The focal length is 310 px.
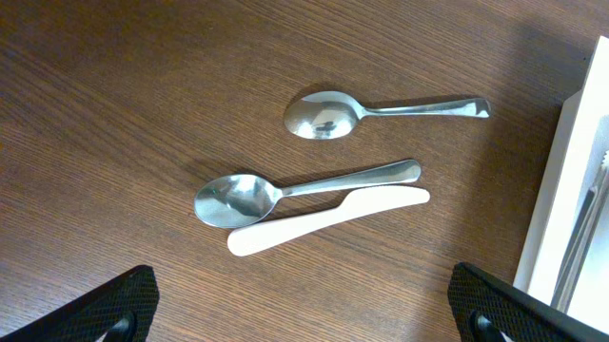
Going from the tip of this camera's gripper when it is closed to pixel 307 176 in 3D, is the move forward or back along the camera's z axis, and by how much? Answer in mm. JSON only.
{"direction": "forward", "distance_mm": 171}

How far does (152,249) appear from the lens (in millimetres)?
248

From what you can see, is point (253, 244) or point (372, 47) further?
point (372, 47)

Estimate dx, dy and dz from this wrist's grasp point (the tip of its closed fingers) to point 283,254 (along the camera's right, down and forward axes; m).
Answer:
(-0.018, 0.034, 0.161)

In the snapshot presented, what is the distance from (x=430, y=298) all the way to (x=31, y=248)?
12.83 inches

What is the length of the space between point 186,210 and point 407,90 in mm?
222

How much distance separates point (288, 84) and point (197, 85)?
7.9 centimetres

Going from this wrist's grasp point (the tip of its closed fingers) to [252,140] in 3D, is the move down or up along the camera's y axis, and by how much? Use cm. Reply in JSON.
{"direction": "up", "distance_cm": 6.1}

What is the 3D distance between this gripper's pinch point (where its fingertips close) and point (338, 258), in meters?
0.17

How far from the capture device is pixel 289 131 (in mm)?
269

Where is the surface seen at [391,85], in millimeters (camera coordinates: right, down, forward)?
(78, -79, 283)

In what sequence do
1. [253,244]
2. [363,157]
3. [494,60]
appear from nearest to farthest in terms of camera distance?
[253,244]
[363,157]
[494,60]

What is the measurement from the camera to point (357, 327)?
10.01 inches

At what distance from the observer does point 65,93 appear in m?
0.26

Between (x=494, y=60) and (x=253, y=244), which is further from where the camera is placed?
(x=494, y=60)

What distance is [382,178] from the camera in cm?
27.0

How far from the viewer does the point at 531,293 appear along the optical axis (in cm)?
21.9

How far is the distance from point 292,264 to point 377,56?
0.662 ft

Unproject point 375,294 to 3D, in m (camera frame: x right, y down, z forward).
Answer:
(0.058, 0.102, 0.259)

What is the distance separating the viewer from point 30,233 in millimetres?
241

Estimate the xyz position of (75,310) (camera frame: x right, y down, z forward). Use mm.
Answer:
(-49, 29, 65)

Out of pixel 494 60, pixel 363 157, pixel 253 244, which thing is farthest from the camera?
pixel 494 60

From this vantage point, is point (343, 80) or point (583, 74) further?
point (583, 74)

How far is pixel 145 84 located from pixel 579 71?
0.41 m

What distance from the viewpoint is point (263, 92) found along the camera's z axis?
272 millimetres

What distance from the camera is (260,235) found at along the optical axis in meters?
0.25
